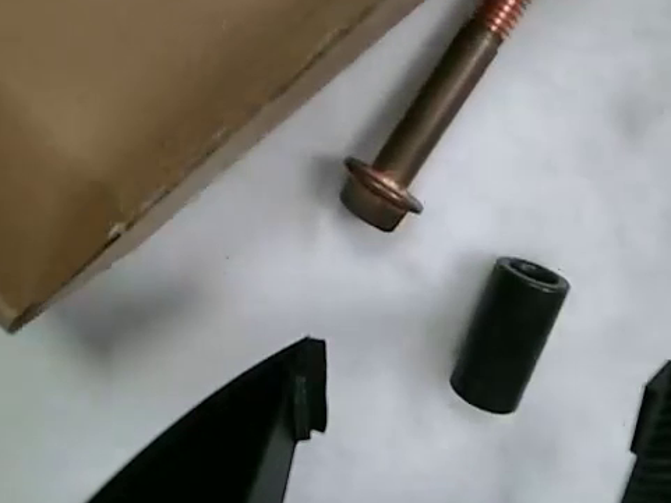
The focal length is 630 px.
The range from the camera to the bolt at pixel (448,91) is 14.2 cm.
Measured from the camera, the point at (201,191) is 16.3 cm away.
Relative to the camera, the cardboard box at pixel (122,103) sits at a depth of 15.7 cm.
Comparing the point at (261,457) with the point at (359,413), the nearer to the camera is the point at (261,457).
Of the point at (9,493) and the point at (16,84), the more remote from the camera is the point at (9,493).
